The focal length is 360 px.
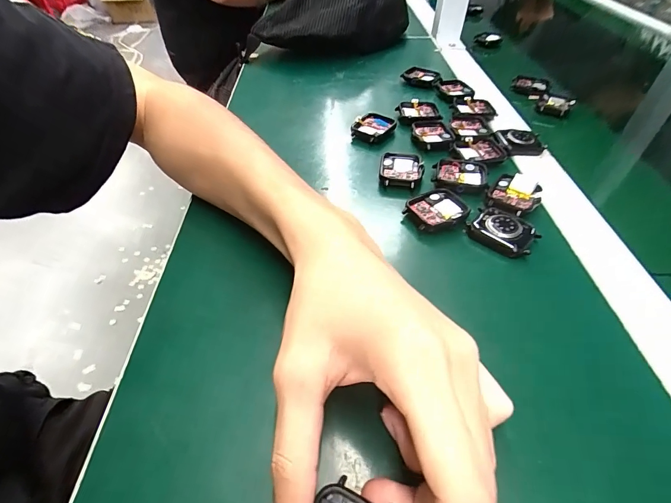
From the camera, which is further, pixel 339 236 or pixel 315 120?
pixel 315 120

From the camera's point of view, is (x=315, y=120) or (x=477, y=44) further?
(x=477, y=44)

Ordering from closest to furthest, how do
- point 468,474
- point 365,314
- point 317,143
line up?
point 468,474, point 365,314, point 317,143

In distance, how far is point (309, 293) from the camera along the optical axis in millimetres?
178

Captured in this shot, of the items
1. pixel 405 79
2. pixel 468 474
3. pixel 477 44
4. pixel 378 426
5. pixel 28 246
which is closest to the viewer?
pixel 468 474

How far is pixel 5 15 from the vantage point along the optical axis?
21.8cm

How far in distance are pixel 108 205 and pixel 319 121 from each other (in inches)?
54.76

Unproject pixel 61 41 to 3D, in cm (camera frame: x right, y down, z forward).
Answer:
(-18.9, -14.5, 25.0)

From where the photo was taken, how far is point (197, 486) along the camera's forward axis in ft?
0.55

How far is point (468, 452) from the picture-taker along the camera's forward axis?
0.12m

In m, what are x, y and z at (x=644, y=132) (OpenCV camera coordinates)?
(0.620, -0.239, 0.728)

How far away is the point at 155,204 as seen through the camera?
1500mm

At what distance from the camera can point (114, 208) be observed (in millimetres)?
1471

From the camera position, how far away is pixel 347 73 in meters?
0.50

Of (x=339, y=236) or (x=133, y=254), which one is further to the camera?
(x=133, y=254)

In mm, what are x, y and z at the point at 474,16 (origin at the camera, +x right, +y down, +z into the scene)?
(273, -462, 715)

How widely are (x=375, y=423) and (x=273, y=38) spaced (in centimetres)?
51.6

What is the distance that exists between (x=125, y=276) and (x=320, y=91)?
3.552 feet

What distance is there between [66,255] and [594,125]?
160.7 centimetres

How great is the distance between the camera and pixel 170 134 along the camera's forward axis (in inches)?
11.42

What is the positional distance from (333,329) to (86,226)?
5.150 feet

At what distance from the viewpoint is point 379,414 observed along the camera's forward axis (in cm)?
17.9
